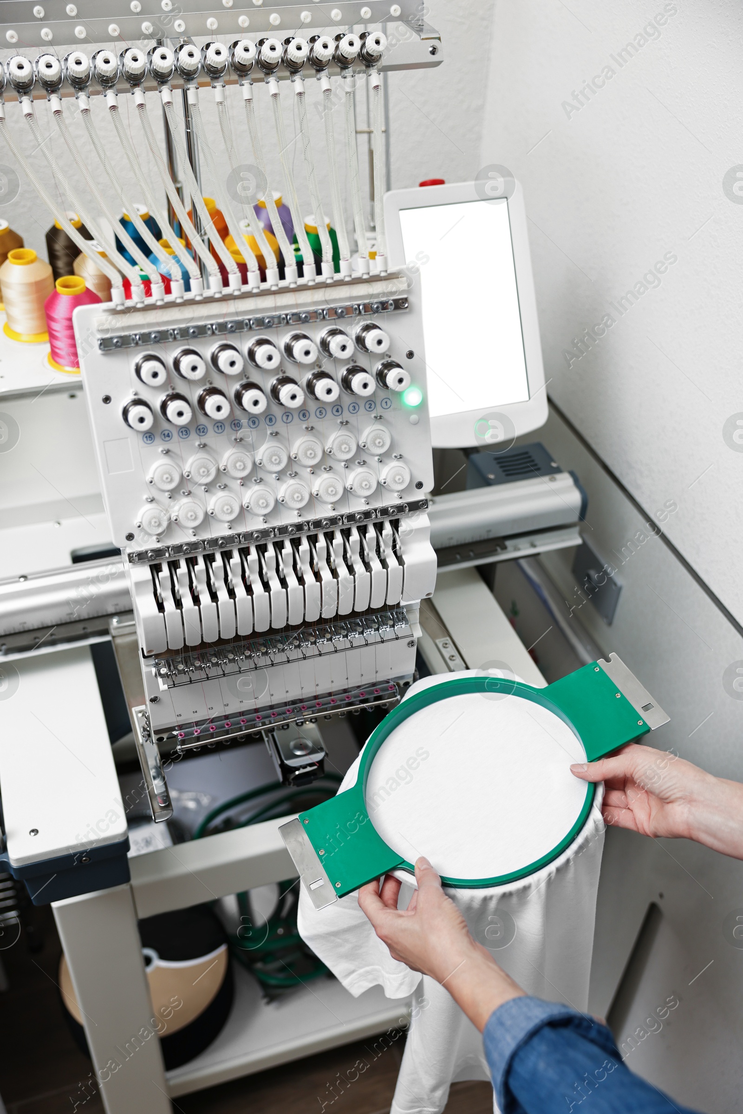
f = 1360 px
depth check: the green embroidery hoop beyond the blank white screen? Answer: no
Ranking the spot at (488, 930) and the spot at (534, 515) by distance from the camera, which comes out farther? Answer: the spot at (534, 515)
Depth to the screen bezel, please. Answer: 1.56m
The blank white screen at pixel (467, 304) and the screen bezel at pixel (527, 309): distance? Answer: 0.07m
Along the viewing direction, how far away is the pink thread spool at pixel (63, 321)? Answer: 1.45m
